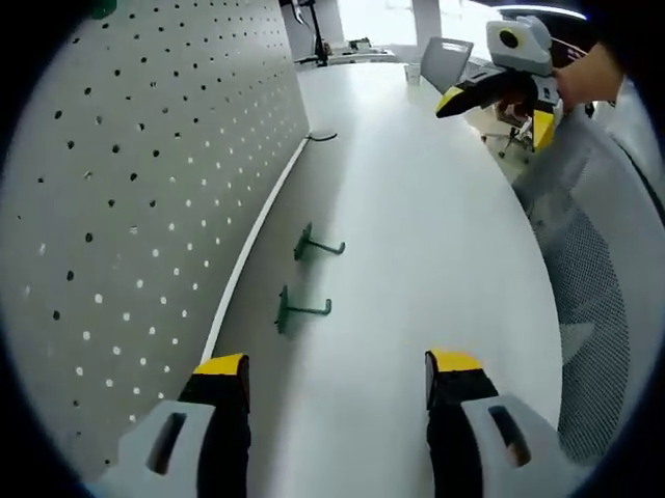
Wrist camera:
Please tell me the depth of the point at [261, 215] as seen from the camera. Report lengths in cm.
~26.4 cm.

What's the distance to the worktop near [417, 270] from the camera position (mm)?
~196 mm.

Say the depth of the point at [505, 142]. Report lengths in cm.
~156.6 cm.

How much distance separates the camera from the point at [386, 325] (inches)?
~6.8 in.

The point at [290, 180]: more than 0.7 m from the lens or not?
No.

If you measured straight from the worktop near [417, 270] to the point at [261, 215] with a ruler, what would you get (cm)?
~19.4 cm.

